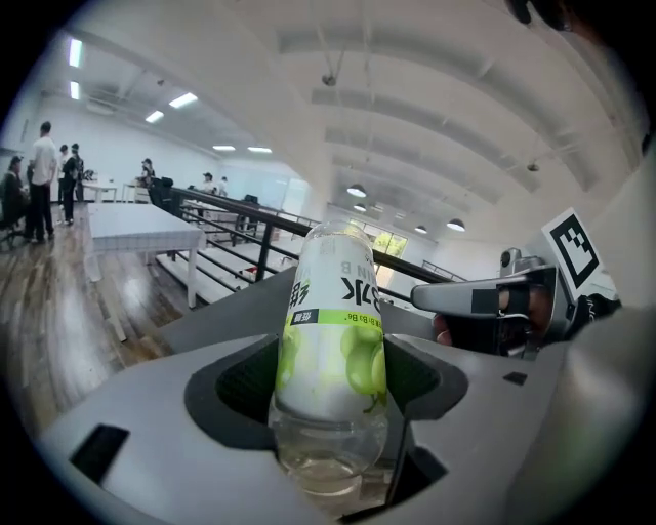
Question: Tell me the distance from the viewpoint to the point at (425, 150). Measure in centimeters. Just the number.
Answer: 300

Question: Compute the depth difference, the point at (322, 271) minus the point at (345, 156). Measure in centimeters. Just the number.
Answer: -445

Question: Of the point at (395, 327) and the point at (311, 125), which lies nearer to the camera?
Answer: point at (395, 327)

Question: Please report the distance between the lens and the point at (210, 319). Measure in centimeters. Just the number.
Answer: 35

